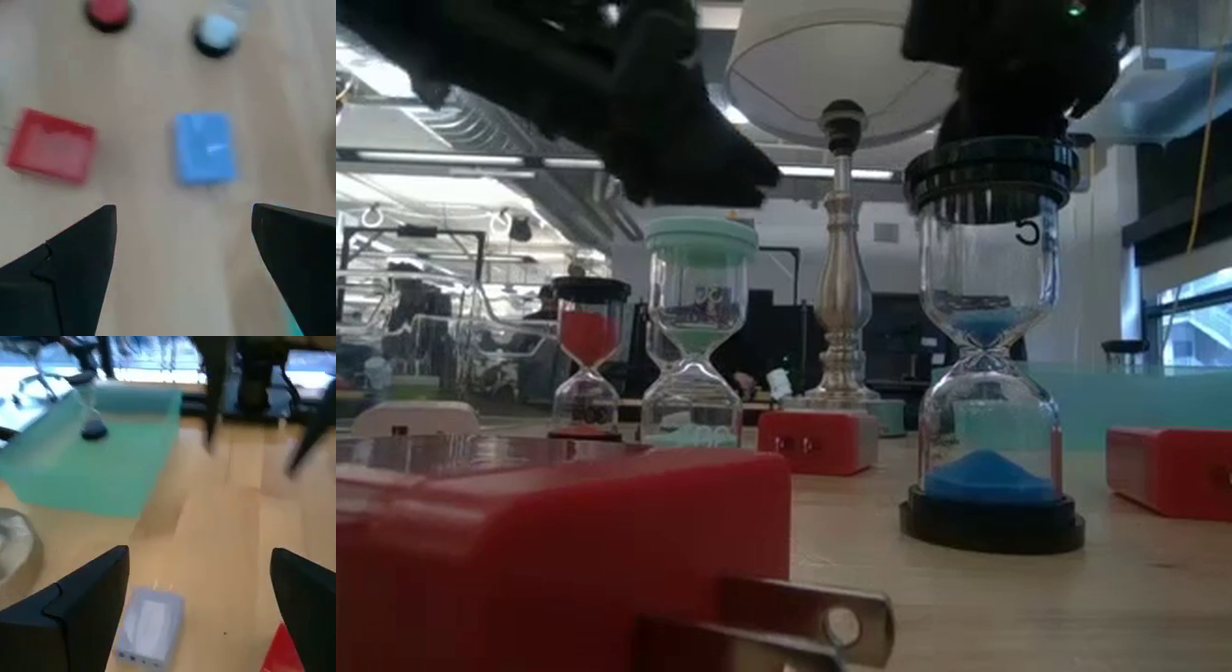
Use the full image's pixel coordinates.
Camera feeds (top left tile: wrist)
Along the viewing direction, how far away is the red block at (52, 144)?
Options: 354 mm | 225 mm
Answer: 225 mm
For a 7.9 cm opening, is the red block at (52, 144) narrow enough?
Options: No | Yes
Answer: Yes
